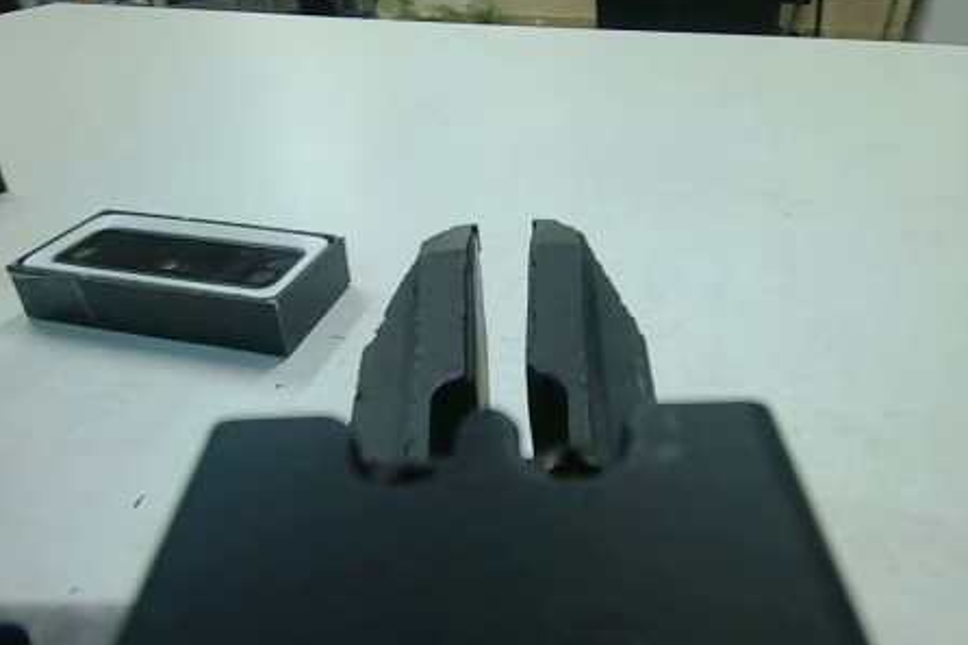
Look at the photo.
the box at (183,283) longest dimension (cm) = 11
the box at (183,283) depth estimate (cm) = 22
